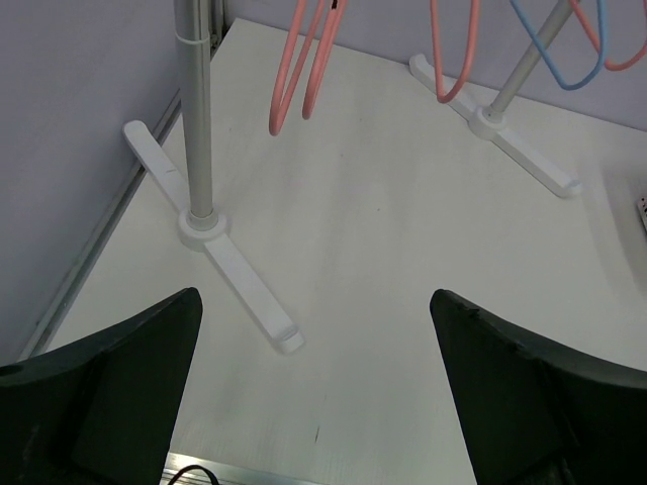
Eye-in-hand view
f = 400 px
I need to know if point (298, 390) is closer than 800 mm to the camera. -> yes
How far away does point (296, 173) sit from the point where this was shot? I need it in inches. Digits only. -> 22
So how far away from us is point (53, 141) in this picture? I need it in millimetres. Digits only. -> 388
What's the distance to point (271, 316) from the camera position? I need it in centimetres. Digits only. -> 43
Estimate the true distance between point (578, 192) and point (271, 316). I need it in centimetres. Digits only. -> 53
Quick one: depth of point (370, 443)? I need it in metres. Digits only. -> 0.40
